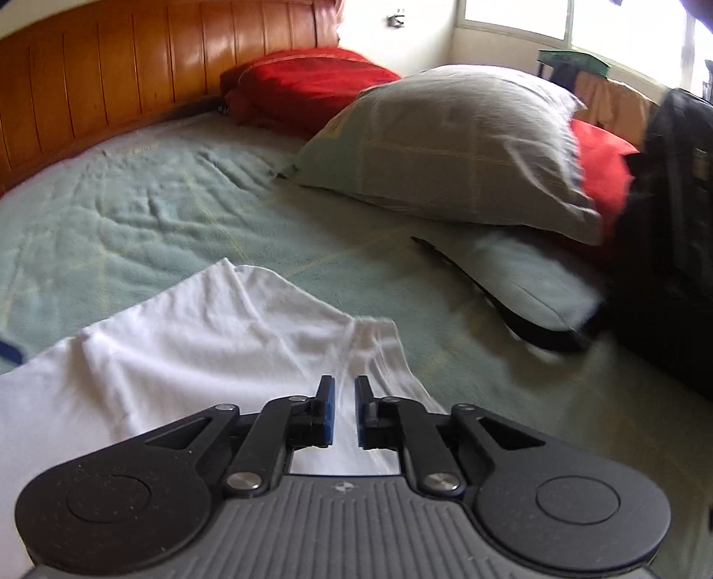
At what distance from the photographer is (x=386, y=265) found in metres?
0.332

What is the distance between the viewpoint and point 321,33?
1132 mm

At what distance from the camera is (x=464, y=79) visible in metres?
0.450

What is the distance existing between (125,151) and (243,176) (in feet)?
1.615

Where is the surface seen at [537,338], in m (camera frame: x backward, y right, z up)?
(-0.254, 0.155, -0.040)

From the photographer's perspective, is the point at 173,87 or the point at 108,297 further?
the point at 173,87

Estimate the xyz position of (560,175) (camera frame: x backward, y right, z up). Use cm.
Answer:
(-31.6, 23.4, 13.3)

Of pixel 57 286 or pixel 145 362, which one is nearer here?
pixel 145 362

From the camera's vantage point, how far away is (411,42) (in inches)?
64.67

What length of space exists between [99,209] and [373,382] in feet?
1.626

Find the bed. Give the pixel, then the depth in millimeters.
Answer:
(131, 201), 424 millimeters

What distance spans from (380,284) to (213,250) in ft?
0.593

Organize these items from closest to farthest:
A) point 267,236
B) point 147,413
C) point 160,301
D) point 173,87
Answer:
point 147,413, point 160,301, point 267,236, point 173,87

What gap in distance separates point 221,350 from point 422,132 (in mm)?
350

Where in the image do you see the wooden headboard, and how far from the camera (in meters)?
[131,80], 0.747 meters

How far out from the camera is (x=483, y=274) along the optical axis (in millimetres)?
325

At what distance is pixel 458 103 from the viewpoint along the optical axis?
15.39 inches

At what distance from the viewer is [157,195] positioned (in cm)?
44.3

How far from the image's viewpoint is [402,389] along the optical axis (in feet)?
0.709
